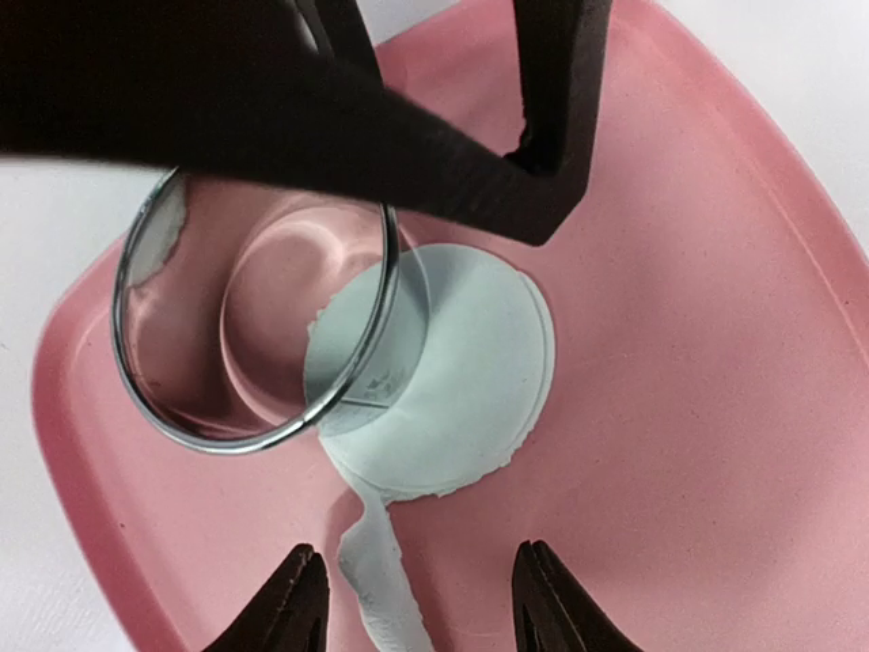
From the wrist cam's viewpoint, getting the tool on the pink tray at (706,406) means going up.
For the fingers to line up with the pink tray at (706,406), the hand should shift 6.3 centimeters to the right.
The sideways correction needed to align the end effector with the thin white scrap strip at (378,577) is 1.3 centimeters to the left.
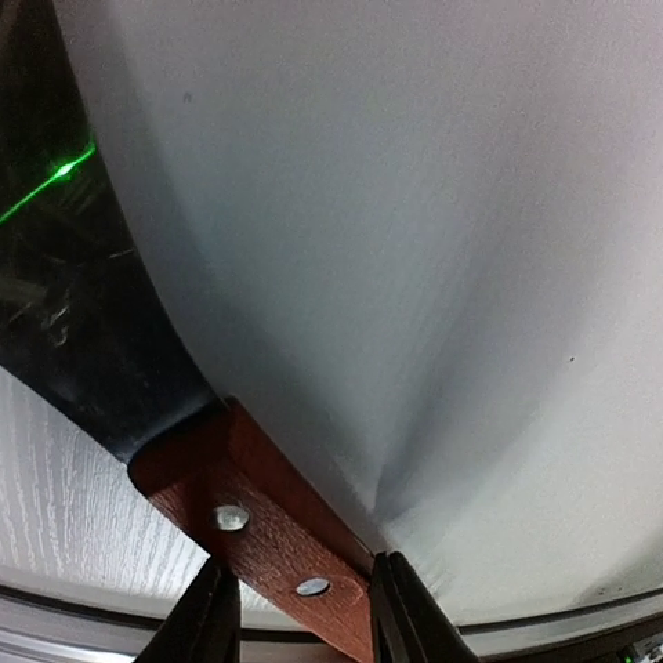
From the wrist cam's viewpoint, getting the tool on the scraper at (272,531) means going up.
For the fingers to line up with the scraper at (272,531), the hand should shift 0.9 centimeters to the left.
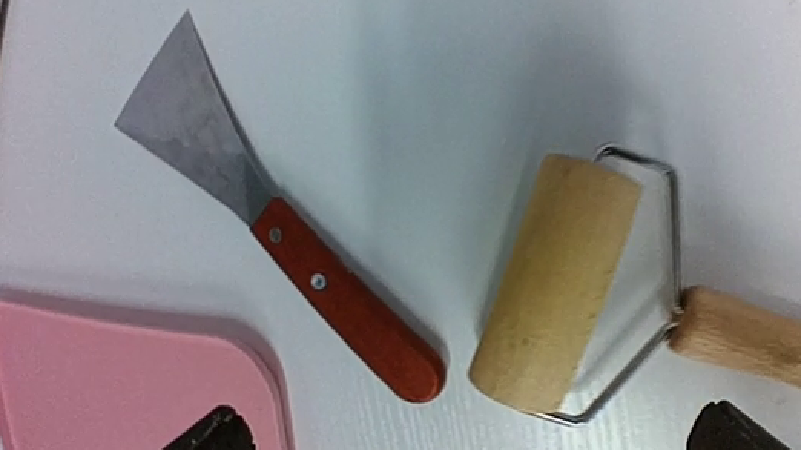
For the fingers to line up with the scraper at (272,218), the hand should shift 9.7 centimeters to the left.
